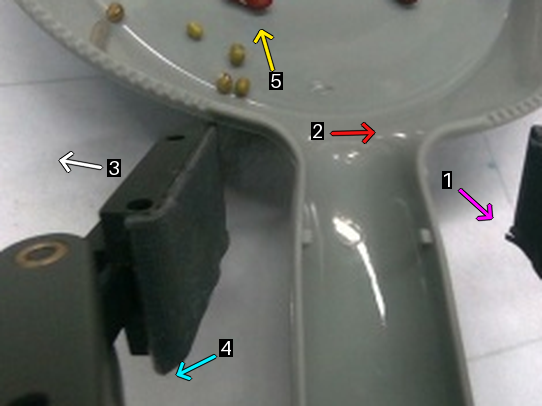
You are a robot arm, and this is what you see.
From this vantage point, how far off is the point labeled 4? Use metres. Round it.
Approximately 0.11 m

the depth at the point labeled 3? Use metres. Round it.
Approximately 0.12 m

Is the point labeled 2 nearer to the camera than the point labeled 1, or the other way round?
The point labeled 2

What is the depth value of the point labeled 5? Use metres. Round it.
Approximately 0.15 m

